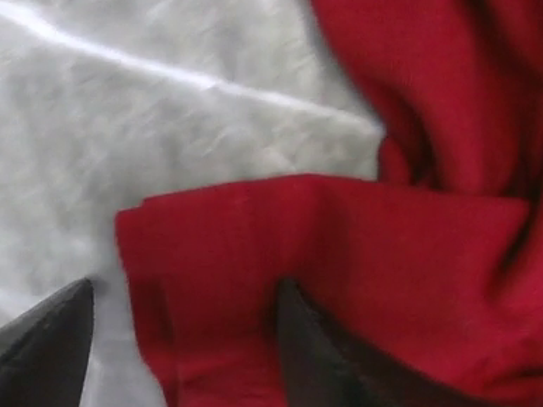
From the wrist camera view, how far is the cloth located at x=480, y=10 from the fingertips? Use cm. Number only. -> 9.7
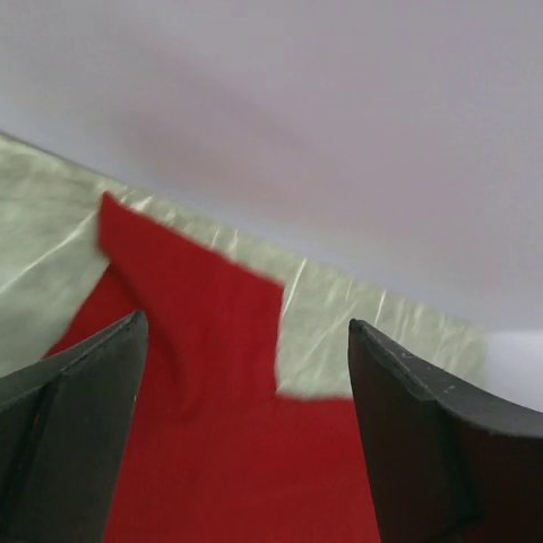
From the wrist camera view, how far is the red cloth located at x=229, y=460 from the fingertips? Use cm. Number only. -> 25.2
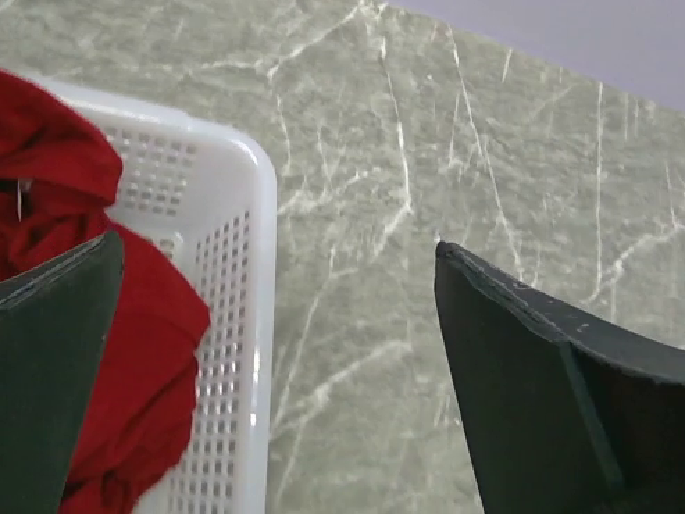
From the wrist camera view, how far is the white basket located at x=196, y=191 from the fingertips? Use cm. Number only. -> 24.0
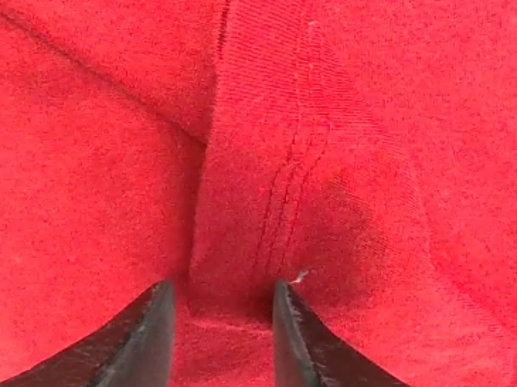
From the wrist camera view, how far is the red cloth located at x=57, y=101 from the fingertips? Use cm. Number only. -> 6.4
